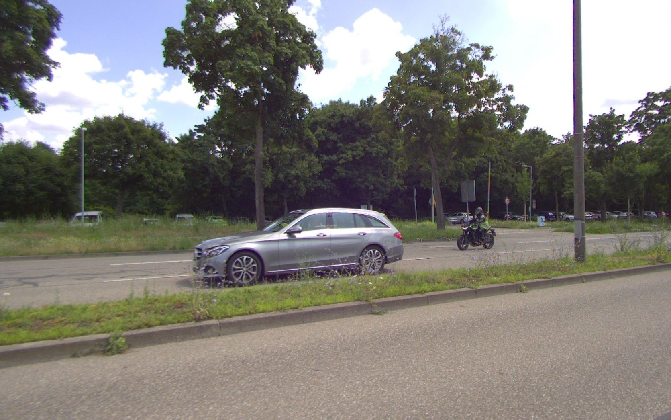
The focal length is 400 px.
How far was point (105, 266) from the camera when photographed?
34.6 feet

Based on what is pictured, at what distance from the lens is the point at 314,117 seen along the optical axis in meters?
44.4

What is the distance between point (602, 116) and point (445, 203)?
2254 cm

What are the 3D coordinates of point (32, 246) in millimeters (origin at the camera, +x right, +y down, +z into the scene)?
(-10326, 1202, 14061)

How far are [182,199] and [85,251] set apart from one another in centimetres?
2926

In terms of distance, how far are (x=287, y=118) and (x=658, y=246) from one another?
54.6 ft

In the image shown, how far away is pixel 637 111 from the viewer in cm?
4239

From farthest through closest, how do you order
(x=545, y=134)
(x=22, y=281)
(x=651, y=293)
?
(x=545, y=134) → (x=22, y=281) → (x=651, y=293)

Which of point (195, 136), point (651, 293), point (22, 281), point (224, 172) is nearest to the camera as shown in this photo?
point (651, 293)

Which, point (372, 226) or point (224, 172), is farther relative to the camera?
point (224, 172)

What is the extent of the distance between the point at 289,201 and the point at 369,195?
10194mm

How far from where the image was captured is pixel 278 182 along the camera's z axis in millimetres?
38480

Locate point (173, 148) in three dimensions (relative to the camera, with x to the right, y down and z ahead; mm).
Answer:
(-14440, -5319, 35979)

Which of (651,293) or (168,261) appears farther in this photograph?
(168,261)

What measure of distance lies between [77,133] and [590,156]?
177ft

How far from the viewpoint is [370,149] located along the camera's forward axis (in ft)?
134

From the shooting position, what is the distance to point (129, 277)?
8.63 m

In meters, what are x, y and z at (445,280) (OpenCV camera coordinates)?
(1.86, 1.15, 6.64)

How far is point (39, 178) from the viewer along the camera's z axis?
110 feet

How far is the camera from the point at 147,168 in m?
32.2

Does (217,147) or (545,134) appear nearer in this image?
(217,147)

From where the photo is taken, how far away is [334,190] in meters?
43.0

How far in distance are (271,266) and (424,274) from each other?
298 cm
